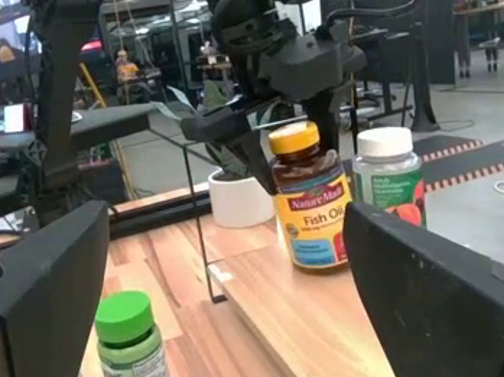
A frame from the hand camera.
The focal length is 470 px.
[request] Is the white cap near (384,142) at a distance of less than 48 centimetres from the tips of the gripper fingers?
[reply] yes
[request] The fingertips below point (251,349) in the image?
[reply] no
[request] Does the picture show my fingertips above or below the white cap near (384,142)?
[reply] below
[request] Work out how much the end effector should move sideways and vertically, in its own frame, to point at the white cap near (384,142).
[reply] right by 17.3 centimetres, down by 10.1 centimetres
